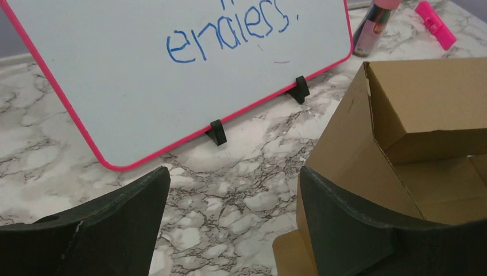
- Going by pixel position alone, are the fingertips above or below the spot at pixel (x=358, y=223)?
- Above.
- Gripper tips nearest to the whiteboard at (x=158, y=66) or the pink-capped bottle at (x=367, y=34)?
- The whiteboard.
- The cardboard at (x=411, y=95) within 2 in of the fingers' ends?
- No.
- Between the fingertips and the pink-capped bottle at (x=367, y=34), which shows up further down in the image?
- The fingertips.
